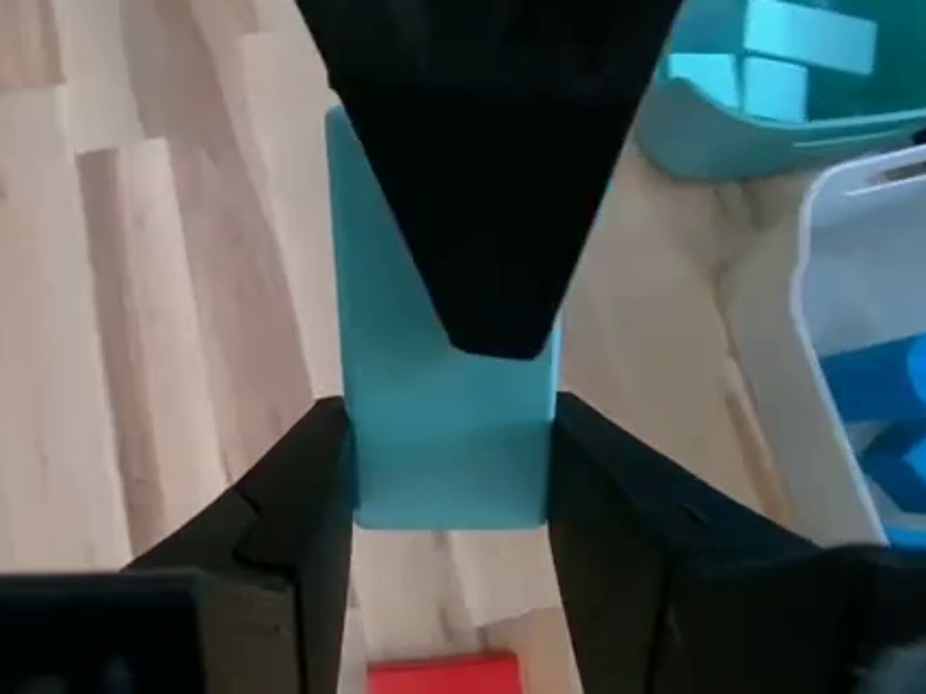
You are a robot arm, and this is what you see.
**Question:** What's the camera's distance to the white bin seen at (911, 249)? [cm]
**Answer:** 33.7

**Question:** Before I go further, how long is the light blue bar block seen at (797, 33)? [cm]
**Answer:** 6.3

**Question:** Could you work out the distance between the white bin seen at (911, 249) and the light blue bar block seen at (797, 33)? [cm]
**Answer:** 11.9

